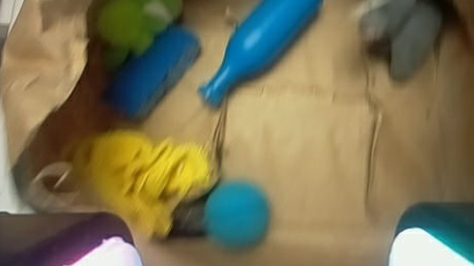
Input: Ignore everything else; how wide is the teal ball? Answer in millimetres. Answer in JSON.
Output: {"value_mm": 39}
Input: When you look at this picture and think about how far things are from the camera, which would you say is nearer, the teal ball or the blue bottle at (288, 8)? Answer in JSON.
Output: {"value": "teal ball"}
